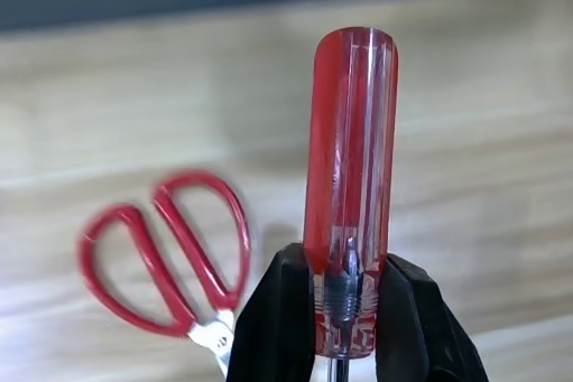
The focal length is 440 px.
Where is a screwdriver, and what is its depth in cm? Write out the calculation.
Location: (349, 183)
Edges: (338, 363), (358, 27)
Size in pixels = √((358 − 338)² + (363 − 27)²) = 337 px
Physical size ≈ 9.3 cm
Distance from the camera = focal length × physical size / size in pixels = 440 × 9.3 / 337 = 12.1 cm
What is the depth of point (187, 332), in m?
0.251
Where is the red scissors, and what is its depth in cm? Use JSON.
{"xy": [190, 243], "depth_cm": 25.8}
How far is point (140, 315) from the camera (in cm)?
25.4
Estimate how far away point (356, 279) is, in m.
0.120
